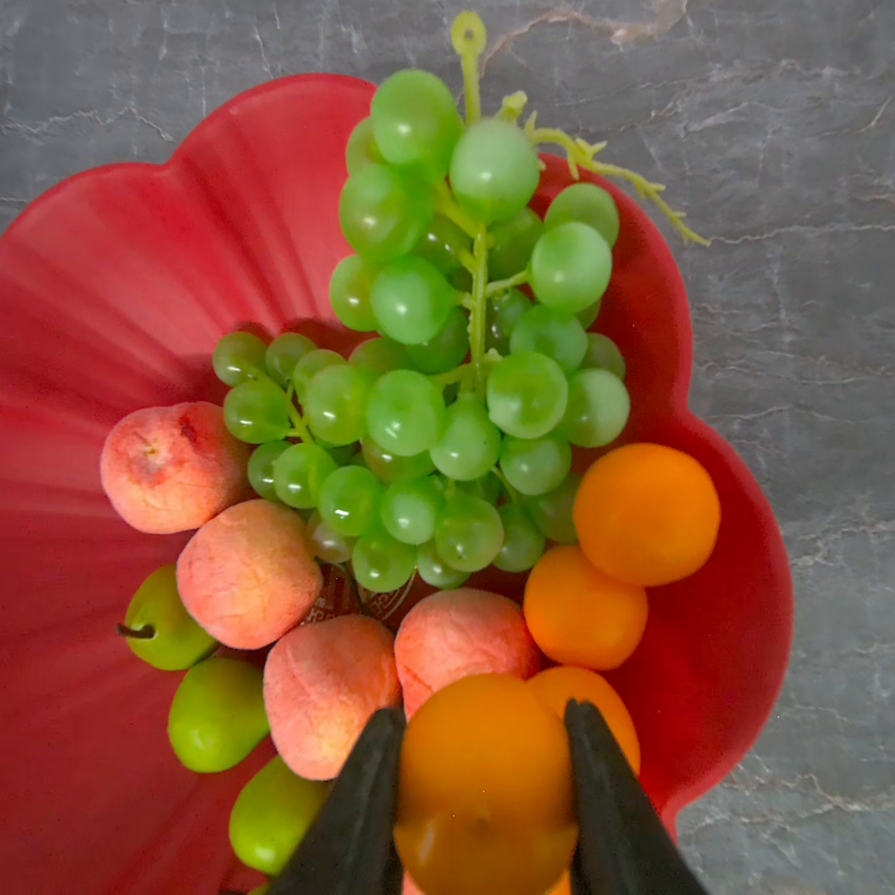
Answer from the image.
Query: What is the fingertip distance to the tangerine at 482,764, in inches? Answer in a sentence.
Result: That's about 0.8in.
